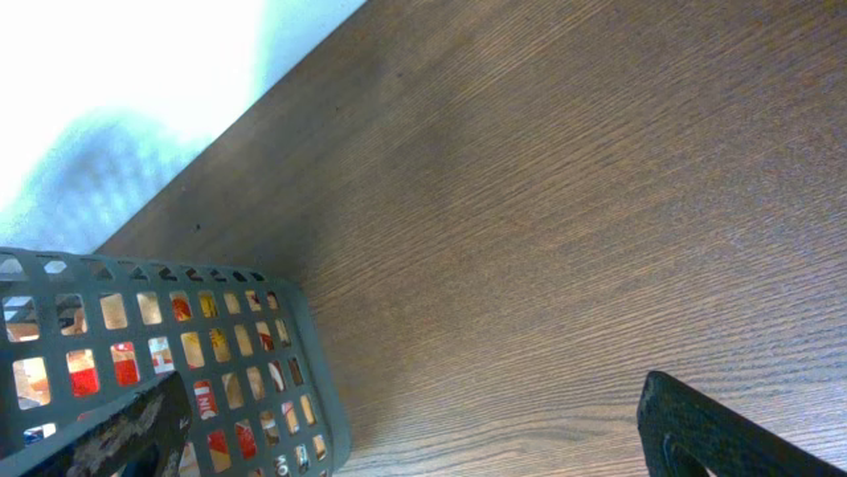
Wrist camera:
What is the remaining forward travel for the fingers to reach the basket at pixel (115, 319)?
156 mm.
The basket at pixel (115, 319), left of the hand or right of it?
Left.
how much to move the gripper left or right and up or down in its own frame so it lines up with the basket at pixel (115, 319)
198 mm left; 93 mm down.
